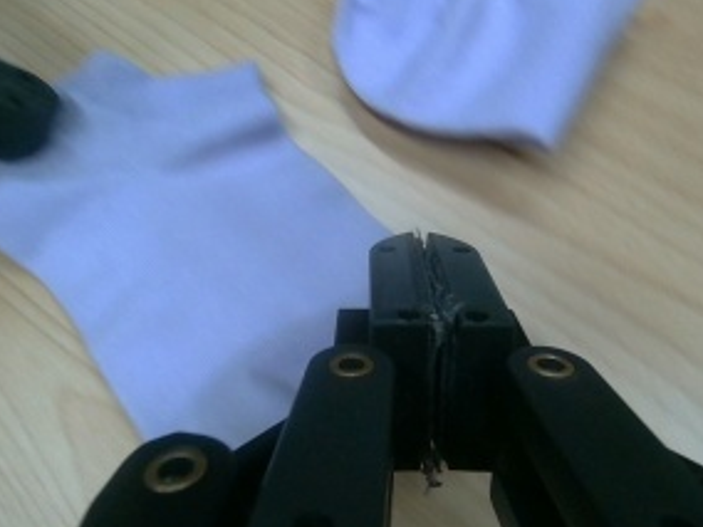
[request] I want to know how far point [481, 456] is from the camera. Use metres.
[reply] 0.079 m.
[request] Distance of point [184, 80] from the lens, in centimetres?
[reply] 17.3 cm.
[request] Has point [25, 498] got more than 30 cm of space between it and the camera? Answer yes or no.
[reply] No.
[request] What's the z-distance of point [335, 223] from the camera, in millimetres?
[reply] 155 mm.
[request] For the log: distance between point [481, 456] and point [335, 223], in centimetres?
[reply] 8.9 cm.
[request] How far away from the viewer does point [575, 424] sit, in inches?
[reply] 2.3 in.
